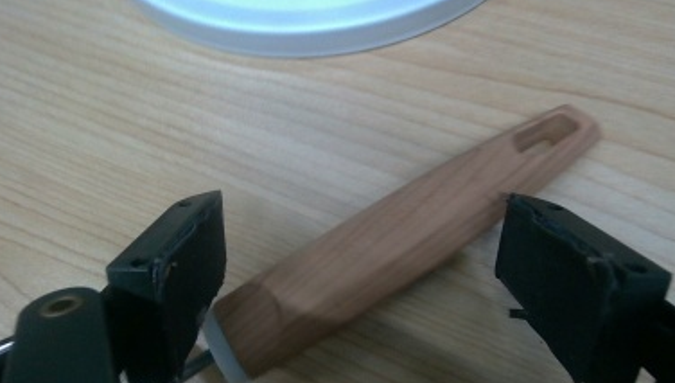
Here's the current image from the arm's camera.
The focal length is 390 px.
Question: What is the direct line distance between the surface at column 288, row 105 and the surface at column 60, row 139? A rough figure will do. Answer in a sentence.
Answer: The direct distance between the surface at column 288, row 105 and the surface at column 60, row 139 works out to 9 centimetres.

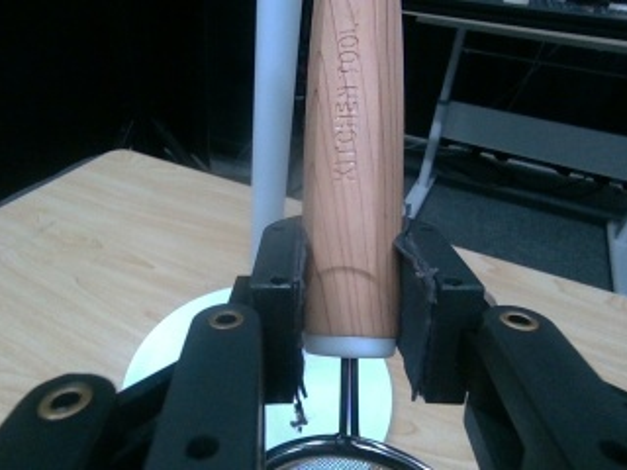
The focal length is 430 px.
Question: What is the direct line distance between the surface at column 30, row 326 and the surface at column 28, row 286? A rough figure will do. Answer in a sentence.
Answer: The direct distance between the surface at column 30, row 326 and the surface at column 28, row 286 works out to 6 centimetres.

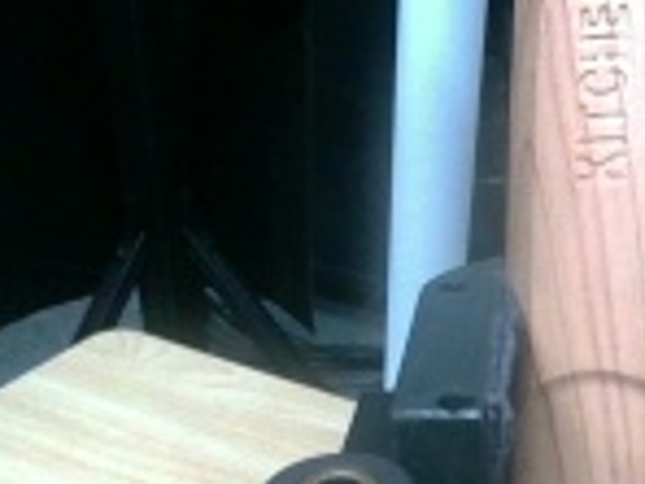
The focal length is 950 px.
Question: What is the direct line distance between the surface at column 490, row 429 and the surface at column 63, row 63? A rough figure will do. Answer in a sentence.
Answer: The direct distance between the surface at column 490, row 429 and the surface at column 63, row 63 works out to 172 centimetres.

